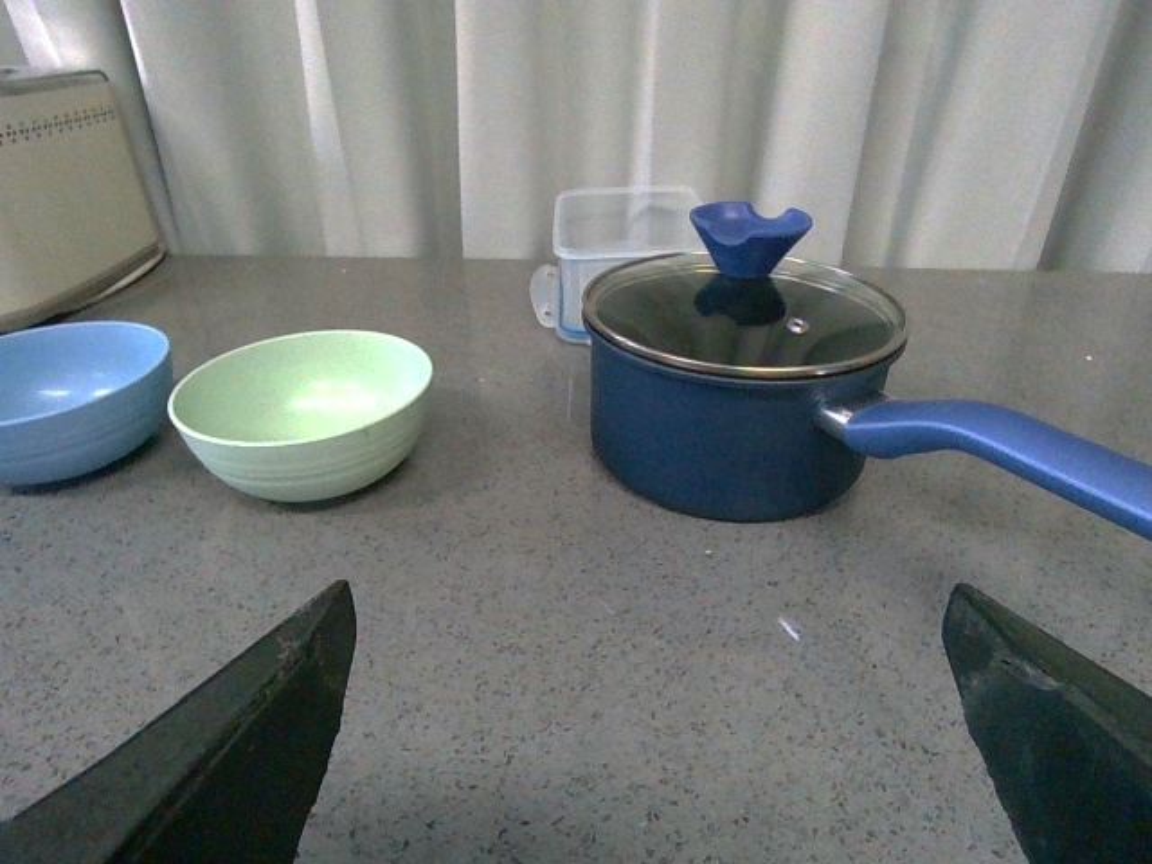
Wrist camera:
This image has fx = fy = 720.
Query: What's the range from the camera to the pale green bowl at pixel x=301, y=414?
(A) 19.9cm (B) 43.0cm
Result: (B) 43.0cm
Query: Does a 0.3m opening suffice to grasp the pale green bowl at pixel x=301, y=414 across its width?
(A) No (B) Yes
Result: (B) Yes
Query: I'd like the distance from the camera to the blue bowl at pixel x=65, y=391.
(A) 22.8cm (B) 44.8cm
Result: (B) 44.8cm
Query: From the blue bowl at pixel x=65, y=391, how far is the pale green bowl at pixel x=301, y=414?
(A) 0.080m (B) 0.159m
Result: (B) 0.159m
